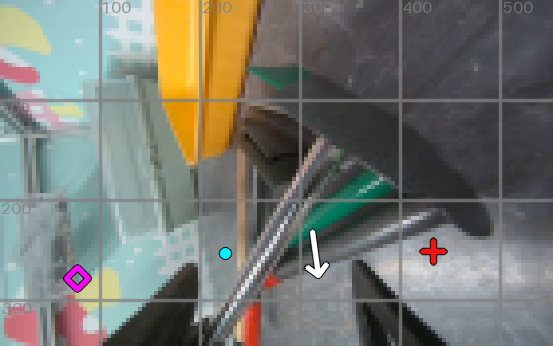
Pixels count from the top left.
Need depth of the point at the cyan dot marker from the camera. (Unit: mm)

The depth is 496 mm.

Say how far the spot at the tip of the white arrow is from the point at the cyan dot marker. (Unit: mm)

Roughly 328 mm in a straight line.

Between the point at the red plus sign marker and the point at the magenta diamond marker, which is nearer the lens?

The point at the red plus sign marker sits closer.

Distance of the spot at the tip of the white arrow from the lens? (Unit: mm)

That's 231 mm.

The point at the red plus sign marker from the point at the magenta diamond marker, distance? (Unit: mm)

738 mm or so.

